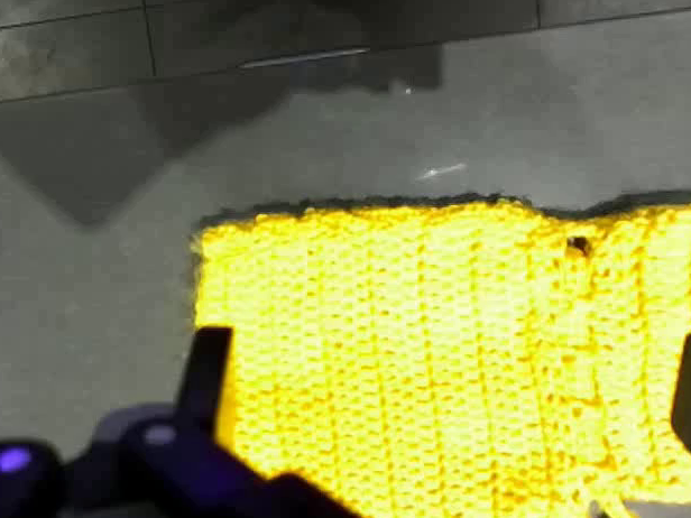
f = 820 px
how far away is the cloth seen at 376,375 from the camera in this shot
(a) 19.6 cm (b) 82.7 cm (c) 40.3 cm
(c) 40.3 cm
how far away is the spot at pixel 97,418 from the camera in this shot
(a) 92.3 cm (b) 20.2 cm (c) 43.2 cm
(c) 43.2 cm
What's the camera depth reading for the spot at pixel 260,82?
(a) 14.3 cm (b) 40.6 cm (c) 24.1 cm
(b) 40.6 cm
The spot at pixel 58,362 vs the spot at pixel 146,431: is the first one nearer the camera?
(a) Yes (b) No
(b) No
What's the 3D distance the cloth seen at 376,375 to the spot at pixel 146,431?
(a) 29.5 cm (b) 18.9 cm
(a) 29.5 cm
